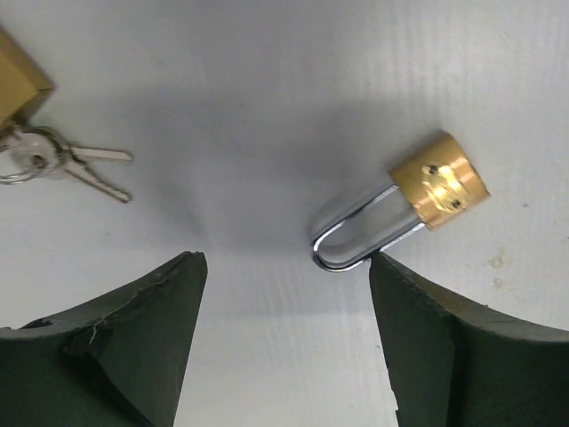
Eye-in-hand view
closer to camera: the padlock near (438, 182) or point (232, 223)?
The padlock near (438, 182)
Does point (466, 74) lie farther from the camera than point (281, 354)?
No
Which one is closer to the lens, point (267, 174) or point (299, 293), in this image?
Point (267, 174)
